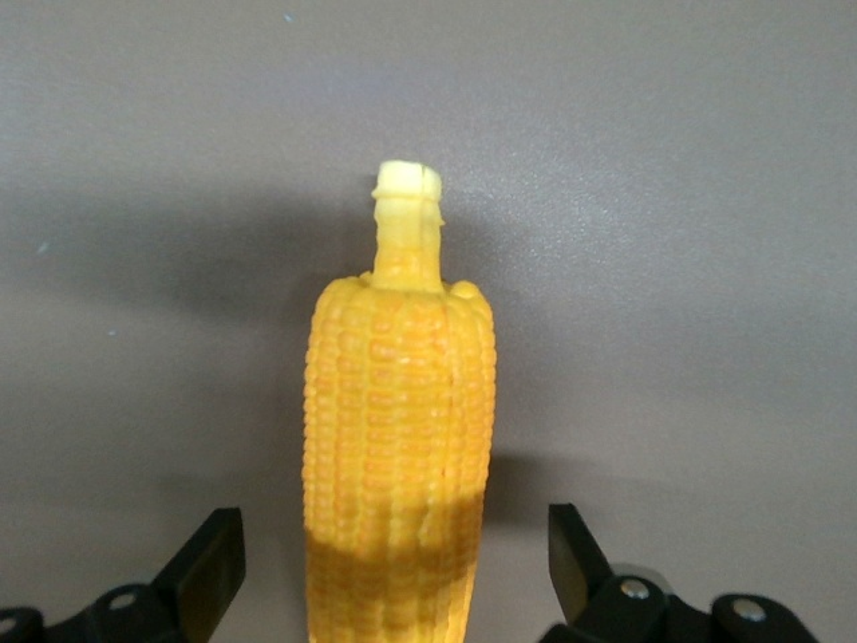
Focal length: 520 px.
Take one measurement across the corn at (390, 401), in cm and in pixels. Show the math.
Physical size ~ 4.6 cm
Edge pixels: (305, 400), (493, 404)
Size in pixels = sqrt((493 - 305)**2 + (404 - 400)**2) = 188 px
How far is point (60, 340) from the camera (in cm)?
15.8
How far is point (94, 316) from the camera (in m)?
0.156
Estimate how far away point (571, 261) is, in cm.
15.6
